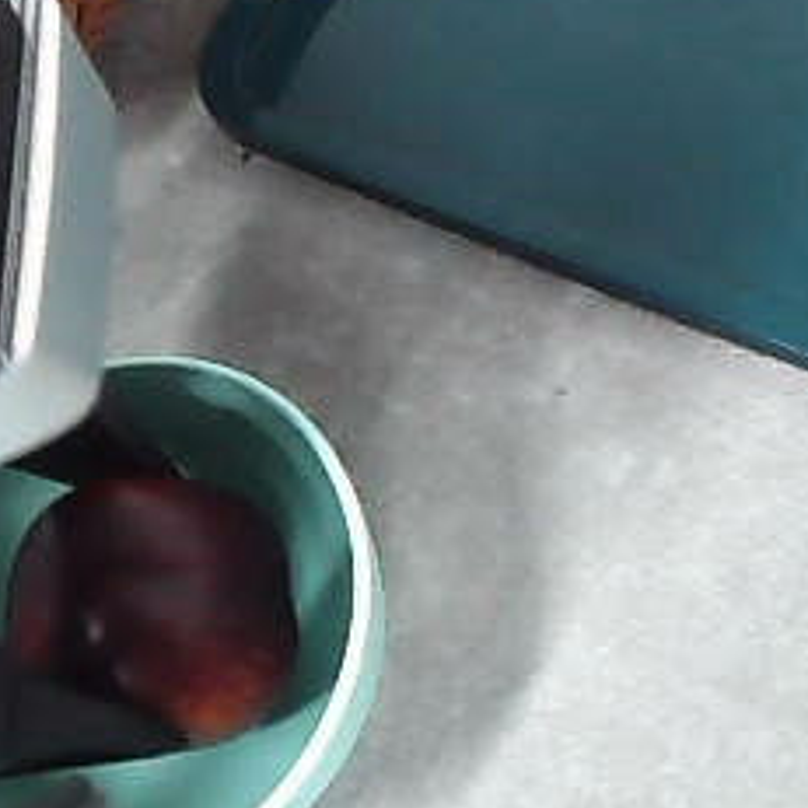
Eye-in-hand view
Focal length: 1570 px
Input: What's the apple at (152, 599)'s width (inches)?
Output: About 2.4 in across.
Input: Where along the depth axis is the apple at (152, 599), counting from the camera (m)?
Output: Approximately 0.323 m.
